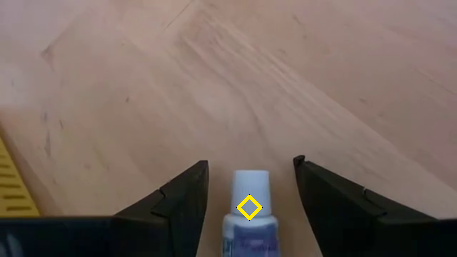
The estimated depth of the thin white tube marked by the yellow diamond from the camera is 8.3 cm.
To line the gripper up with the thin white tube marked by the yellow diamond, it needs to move 0.3 cm left.
